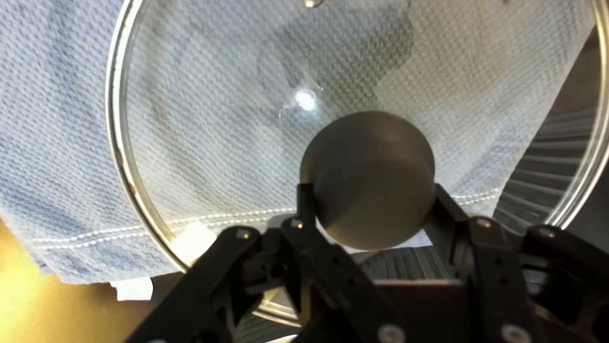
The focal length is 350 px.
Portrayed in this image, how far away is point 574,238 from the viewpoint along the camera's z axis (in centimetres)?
11.4

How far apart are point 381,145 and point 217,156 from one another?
0.153 meters

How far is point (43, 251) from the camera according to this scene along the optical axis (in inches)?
11.82

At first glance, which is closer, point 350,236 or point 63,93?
point 350,236

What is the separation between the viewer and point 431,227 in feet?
0.508

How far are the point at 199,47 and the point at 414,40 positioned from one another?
133mm

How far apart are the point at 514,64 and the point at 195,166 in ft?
0.777

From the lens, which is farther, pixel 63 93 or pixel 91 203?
pixel 91 203

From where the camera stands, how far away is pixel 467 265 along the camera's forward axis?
0.358 ft

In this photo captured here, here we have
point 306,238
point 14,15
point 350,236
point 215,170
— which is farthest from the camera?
point 215,170

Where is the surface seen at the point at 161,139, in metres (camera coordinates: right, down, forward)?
(-0.103, -0.024, 0.248)

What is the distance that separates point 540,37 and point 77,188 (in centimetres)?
34.3

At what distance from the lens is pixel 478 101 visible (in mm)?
248

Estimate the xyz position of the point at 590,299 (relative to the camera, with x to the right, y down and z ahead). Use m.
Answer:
(0.080, 0.036, 0.099)

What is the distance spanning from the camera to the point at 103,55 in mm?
210

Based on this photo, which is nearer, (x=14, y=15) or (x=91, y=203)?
(x=14, y=15)

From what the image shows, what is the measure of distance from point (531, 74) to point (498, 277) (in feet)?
0.674

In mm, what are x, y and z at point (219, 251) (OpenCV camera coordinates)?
(-27, 24, 107)

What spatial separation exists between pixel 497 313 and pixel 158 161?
24.1 cm

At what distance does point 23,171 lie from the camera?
25.5cm

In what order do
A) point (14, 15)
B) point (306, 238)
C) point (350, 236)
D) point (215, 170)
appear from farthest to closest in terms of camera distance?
point (215, 170) → point (14, 15) → point (350, 236) → point (306, 238)

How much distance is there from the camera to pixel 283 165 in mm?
273

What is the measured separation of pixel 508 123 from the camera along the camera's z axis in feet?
0.855
